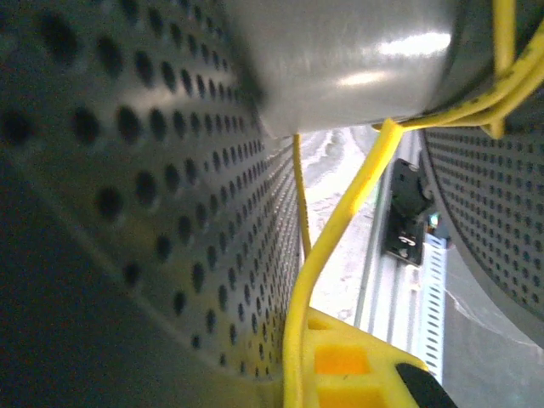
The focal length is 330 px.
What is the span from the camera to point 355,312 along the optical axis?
0.45m

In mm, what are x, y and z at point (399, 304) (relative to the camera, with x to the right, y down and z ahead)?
(178, 144, 479)

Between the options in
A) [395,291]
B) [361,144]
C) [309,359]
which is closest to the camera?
[309,359]

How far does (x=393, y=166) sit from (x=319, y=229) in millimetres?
215

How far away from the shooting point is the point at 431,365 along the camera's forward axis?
0.45 meters

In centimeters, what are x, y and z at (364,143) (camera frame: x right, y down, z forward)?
(16.2, -11.2, 61.2)

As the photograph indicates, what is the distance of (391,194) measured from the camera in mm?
568

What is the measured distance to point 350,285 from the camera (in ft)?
1.54

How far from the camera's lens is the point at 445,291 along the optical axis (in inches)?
20.33

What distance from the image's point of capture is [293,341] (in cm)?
6.2

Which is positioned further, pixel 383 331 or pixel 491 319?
pixel 491 319

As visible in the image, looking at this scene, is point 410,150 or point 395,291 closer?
point 395,291

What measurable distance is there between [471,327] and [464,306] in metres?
0.03

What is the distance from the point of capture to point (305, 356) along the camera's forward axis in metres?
0.07

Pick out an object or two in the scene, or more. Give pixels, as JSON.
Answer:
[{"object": "cord", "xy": [340, 221]}]

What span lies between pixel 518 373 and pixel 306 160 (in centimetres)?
45.1

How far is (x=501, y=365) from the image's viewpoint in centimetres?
48.7

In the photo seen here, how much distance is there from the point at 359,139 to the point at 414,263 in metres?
0.24
